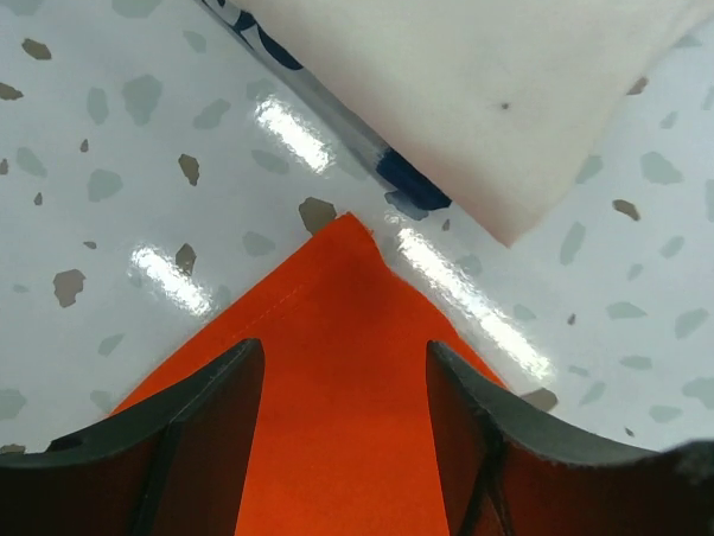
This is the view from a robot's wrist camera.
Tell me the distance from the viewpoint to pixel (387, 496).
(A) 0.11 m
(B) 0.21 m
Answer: B
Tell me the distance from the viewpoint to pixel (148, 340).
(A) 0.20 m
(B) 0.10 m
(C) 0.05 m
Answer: A
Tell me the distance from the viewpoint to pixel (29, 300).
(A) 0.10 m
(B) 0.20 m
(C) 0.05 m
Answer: B
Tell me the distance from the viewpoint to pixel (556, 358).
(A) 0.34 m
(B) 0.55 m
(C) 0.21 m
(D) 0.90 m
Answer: C
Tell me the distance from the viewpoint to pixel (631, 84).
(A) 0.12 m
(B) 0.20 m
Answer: A
